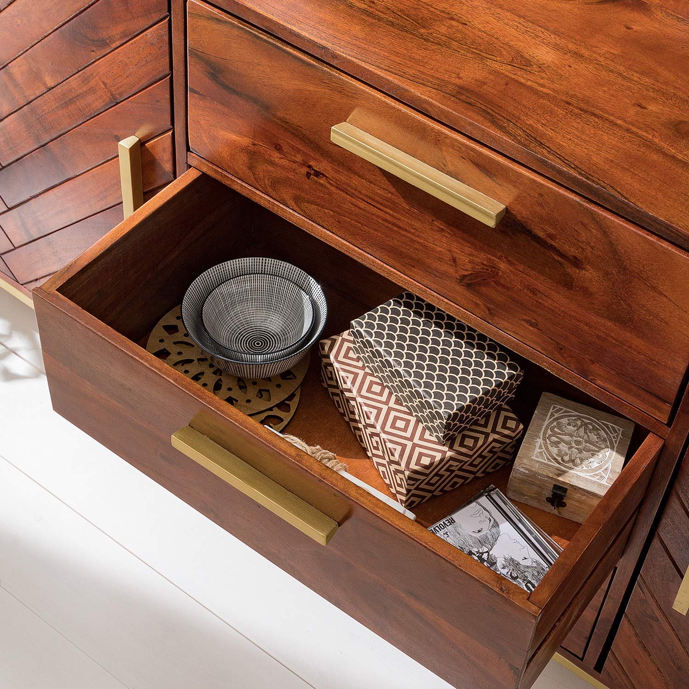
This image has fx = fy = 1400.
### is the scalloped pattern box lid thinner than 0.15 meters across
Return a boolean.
True

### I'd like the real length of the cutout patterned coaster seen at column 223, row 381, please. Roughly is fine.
0.2 meters.

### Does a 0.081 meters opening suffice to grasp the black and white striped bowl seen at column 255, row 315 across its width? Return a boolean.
False

